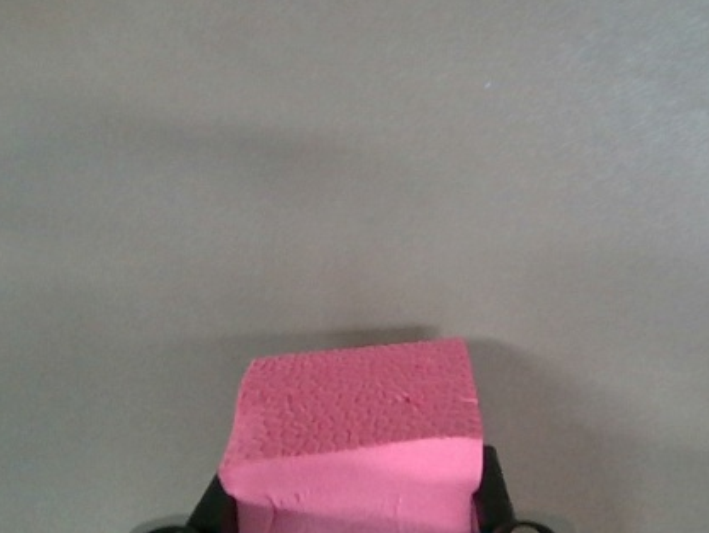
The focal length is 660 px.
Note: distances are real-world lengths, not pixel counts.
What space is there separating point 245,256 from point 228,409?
2.01 inches

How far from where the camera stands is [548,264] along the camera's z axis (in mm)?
195

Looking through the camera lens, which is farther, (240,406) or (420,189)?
(420,189)

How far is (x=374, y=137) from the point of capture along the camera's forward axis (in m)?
0.19

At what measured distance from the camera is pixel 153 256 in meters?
0.21

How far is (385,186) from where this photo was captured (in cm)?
19.7

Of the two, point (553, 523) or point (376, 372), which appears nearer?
point (376, 372)

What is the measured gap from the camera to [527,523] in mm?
118

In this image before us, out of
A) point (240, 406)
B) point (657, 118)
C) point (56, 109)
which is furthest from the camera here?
point (56, 109)

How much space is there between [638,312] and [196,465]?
0.493 feet

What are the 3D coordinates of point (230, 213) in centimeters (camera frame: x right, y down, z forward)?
(-3.8, -1.6, 20.5)

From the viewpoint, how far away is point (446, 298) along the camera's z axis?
0.20 metres

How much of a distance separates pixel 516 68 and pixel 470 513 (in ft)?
0.40

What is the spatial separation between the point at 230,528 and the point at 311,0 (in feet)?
0.46

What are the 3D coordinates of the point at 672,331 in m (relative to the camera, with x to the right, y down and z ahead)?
(0.097, 0.020, 0.193)

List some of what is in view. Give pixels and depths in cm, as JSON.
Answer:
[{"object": "deep pink block", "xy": [349, 482], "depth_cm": 13.0}]

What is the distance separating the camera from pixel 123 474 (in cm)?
22.9

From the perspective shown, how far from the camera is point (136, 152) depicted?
0.675ft
